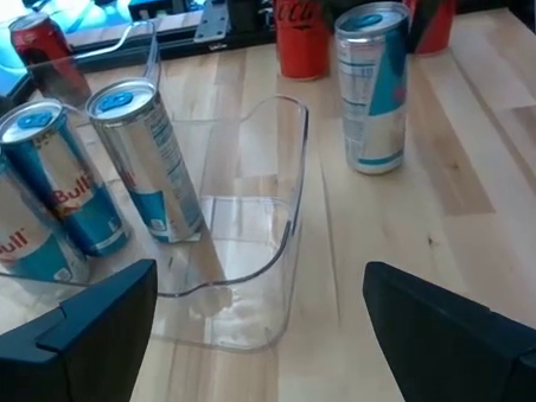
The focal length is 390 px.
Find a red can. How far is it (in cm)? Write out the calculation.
Pixel: (38, 38)
Endpoints: (30, 73), (70, 50)
Apparent size = √((70 - 30)² + (73 - 50)²) = 46 px
Physical size ≈ 6.2 cm
Depth = focal length × physical size / apparent size = 390 × 6.2 / 46 = 52.6 cm
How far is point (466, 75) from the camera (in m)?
0.441
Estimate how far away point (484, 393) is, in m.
0.064
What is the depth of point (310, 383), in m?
0.252
